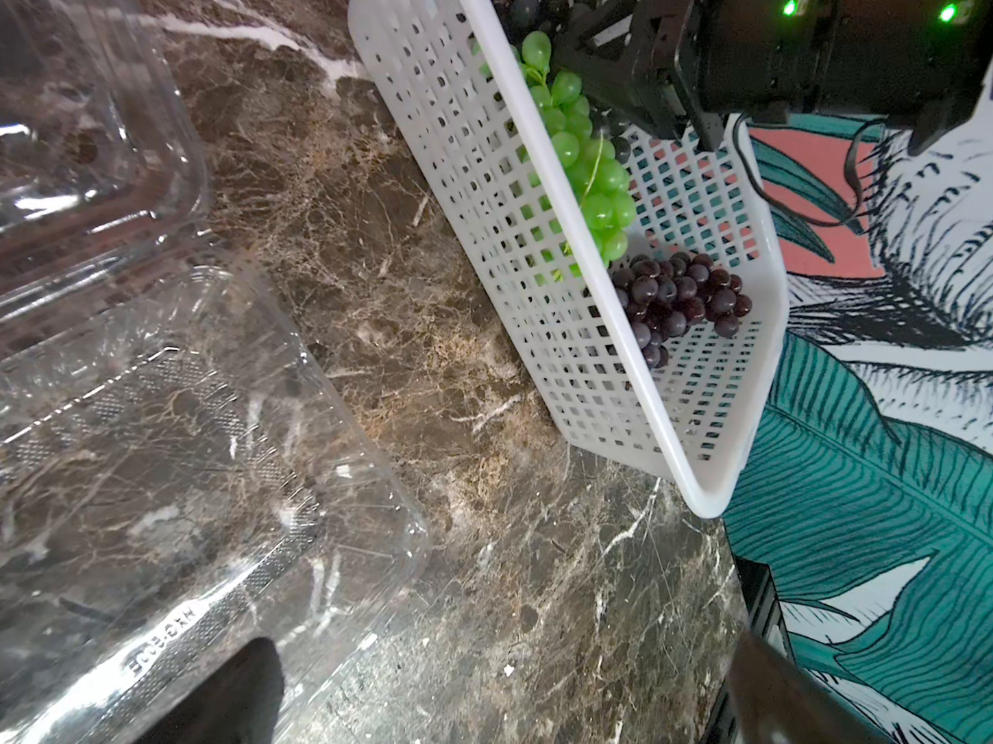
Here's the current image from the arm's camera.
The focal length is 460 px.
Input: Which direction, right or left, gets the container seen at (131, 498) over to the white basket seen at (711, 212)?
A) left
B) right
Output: B
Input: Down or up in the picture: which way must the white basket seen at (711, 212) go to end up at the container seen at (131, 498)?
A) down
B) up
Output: A
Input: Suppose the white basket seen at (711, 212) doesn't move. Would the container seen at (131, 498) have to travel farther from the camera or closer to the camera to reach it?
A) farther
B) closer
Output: A
